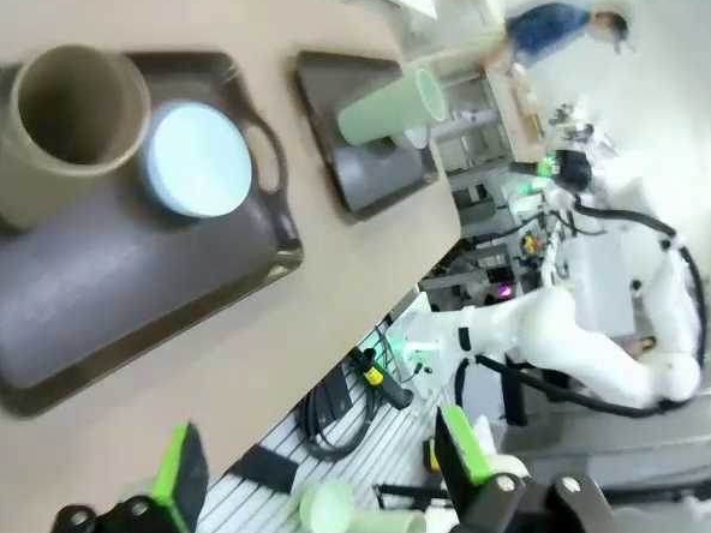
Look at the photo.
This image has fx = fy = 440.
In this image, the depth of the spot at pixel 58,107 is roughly 0.8 feet.
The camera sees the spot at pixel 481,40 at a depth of 7.3 feet.
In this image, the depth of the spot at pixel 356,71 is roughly 2.5 feet.
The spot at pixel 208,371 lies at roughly 1.4 feet from the camera.
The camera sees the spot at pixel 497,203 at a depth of 7.5 feet.
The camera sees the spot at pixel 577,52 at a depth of 11.0 feet.
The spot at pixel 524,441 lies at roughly 11.4 feet from the camera.
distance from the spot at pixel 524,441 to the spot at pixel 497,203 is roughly 7.7 feet
